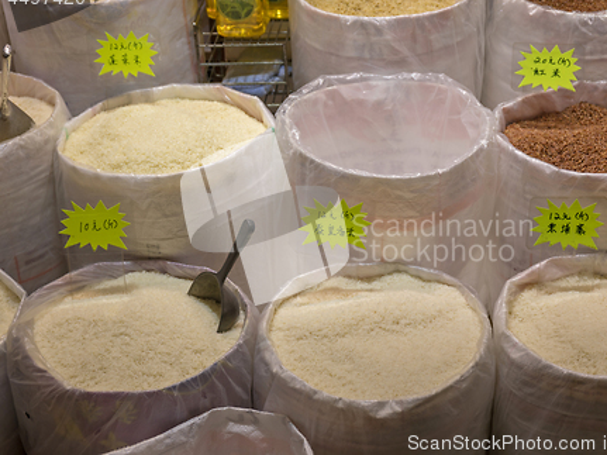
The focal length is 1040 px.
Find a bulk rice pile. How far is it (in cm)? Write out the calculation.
Location: (378, 337)
Endpoints: (271, 337), (482, 331)
Size in the image = √((482 − 271)² + (337 − 331)²) = 211 px
Real size ≈ 38.8 cm
Depth = focal length × real size / size in the image = 1040 × 38.8 / 211 = 191.2 cm
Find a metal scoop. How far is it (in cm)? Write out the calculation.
Location: (218, 279)
Endpoints: (218, 331), (245, 220)
Size in the image = √((245 − 218)² + (331 − 220)²) = 114 px
Real size ≈ 22.0 cm
Depth = focal length × real size / size in the image = 1040 × 22.0 / 114 = 200.7 cm
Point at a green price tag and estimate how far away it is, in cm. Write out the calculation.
Location: (568, 224)
Endpoints: (534, 227), (603, 224)
Size in the image = √((603 − 534)² + (227 − 224)²) = 69 px
Real size ≈ 13.4 cm
Depth = focal length × real size / size in the image = 1040 × 13.4 / 69 = 202.0 cm
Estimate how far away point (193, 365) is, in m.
1.87
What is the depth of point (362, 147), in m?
2.41
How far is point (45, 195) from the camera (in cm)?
222.6
